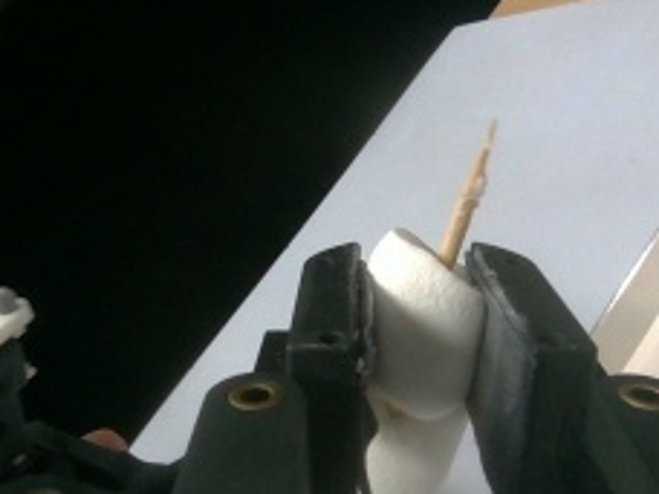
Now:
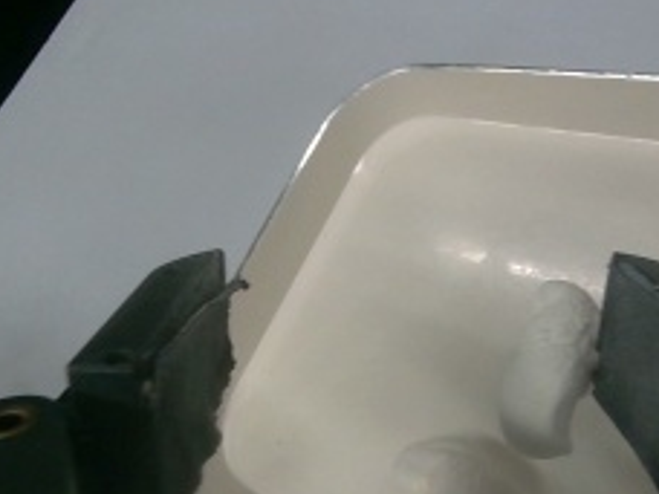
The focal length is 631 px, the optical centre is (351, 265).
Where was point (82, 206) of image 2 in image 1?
hidden
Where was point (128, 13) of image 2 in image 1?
[449, 113]
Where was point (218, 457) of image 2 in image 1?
hidden
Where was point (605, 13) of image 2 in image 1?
out of view
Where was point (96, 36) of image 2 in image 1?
[419, 132]
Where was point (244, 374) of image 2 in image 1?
hidden
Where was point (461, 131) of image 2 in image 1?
out of view
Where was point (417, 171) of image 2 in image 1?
out of view
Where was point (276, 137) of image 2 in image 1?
[610, 217]
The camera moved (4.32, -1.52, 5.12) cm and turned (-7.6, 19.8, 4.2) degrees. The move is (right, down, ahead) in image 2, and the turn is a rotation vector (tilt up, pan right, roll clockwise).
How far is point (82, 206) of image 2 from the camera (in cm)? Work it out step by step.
Match in image 1: hidden, so can't triangulate
Depth ≈ 31.5 cm
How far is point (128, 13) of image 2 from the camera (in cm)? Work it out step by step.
Match in image 1: (449, 113)
Lens distortion: small
Without the rotation = (449, 113) rotated by (7.6, -19.8, -4.2) degrees = (213, 19)
Shift in x = 213 − 128 = 85 px
Pixels from centre = 213 − 351 = -138 px
Depth = (focal length × move right − pixels from centre × move ahead) / shift = (631 × 4.32 − (-138) × 5.12) / 85 = (2725.92 − (-706.56)) / 85 = 3432.48 / 85 = 40.4 cm
